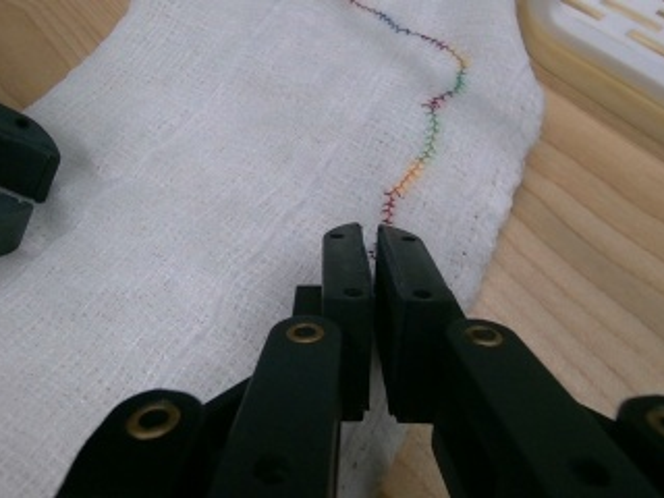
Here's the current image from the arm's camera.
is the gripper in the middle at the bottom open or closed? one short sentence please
it's closed or very nearly closed.
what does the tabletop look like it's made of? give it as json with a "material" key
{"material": "wood"}
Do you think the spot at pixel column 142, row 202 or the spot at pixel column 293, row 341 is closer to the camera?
the spot at pixel column 293, row 341
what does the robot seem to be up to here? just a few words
handling a white cloth, maybe folding or wiping
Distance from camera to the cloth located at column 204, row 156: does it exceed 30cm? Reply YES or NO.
NO
